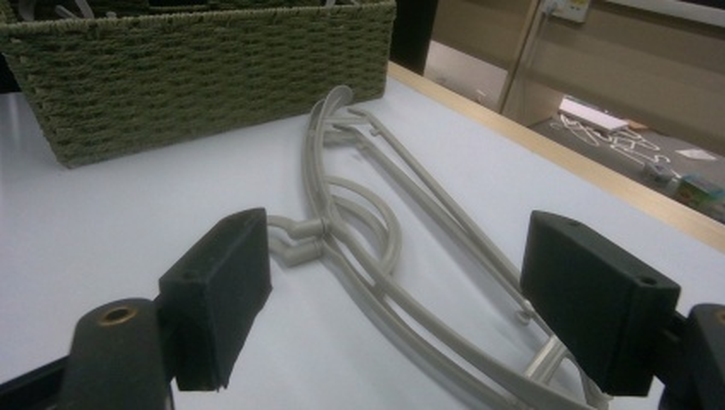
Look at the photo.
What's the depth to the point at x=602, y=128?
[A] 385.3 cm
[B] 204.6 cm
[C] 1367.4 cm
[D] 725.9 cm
B
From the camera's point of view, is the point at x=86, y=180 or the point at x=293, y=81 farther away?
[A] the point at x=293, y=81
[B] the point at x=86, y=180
A
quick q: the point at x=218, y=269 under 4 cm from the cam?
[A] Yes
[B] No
B
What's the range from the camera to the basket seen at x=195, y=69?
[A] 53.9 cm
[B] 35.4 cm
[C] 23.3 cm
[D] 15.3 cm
B
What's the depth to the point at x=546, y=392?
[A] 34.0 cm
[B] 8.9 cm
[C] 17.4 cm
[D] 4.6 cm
C
